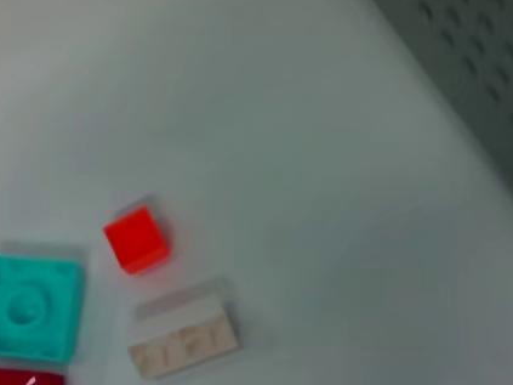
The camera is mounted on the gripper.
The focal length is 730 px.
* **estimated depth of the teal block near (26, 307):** 9.0 in.
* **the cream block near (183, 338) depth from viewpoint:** 8.9 in.
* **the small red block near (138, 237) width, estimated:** 0.6 in.
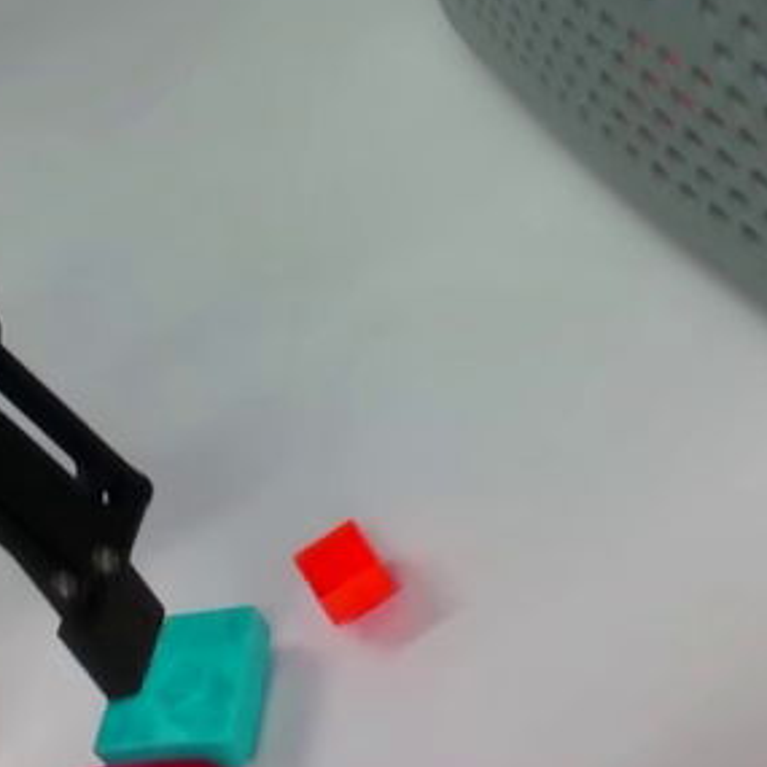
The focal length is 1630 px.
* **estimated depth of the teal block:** 13.1 in.
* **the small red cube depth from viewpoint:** 13.2 in.
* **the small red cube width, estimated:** 0.6 in.
